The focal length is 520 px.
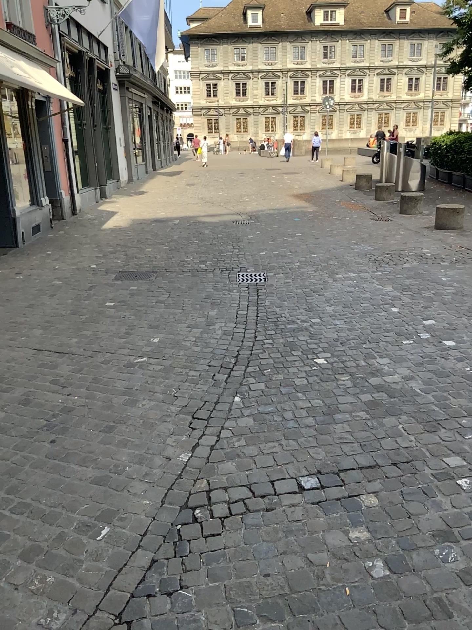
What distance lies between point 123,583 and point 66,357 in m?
2.40

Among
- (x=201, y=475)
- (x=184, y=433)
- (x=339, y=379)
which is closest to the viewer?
(x=201, y=475)

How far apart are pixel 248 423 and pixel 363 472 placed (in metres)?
0.79

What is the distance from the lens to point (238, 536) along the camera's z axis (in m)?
2.18

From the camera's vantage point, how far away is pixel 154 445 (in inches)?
114

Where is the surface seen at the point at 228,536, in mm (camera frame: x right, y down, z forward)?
(-27, 951, 2184)

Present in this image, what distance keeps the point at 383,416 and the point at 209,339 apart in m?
1.81

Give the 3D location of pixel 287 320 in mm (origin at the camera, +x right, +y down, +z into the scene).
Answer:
(490, 110, 4871)

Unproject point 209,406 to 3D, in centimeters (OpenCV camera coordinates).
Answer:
(-17, 63, 335)

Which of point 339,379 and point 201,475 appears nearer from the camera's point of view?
point 201,475

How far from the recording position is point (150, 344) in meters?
4.38

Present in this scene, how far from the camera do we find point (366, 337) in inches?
171

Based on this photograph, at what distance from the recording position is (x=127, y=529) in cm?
226

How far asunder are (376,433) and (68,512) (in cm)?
165

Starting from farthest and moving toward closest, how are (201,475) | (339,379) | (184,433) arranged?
(339,379), (184,433), (201,475)

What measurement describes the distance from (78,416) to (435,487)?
205 centimetres

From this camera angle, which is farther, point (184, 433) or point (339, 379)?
point (339, 379)

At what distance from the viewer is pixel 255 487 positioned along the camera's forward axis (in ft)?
8.23

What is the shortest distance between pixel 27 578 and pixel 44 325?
3.17m

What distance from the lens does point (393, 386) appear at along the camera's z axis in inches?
136

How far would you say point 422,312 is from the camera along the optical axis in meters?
4.86

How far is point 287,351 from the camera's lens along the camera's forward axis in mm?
4152
